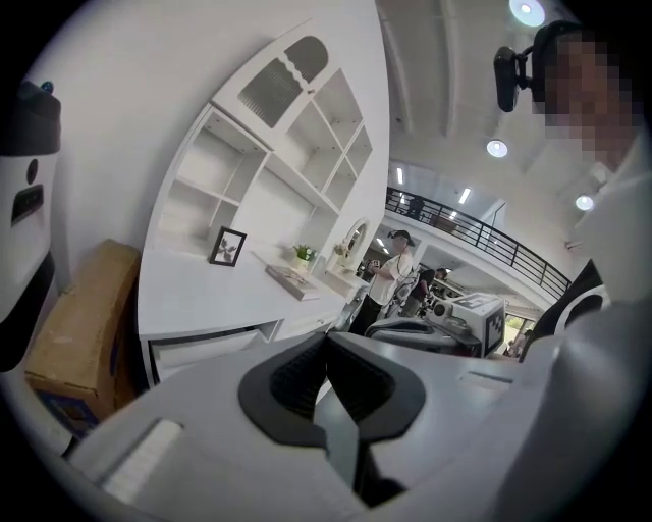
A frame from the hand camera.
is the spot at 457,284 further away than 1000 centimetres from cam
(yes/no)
no
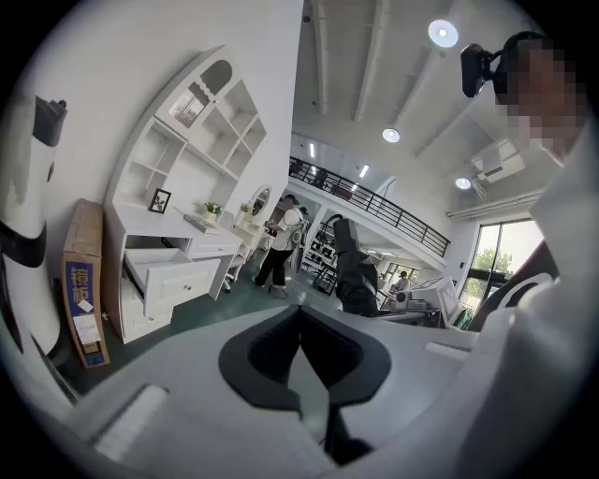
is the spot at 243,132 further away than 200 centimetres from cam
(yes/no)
no
